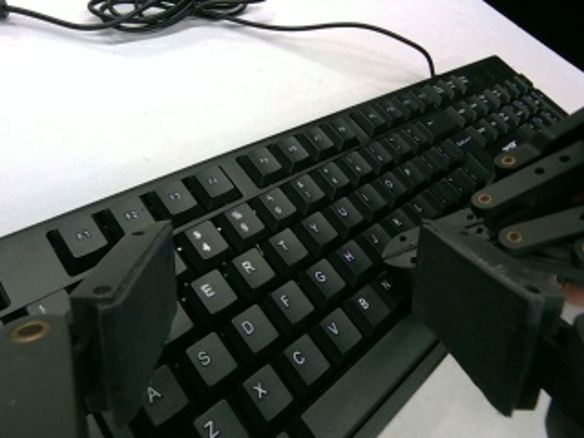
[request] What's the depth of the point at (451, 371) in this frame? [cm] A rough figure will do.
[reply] The point at (451, 371) sits about 18 centimeters away.
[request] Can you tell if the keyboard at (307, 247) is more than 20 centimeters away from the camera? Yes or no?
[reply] no
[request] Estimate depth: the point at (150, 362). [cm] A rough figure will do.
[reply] Maybe 8 centimeters.
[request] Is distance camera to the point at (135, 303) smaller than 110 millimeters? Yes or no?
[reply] yes
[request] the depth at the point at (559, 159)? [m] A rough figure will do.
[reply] 0.17 meters from the camera.
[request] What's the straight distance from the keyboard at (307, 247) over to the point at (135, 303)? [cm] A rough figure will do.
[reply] It's about 11 centimeters.
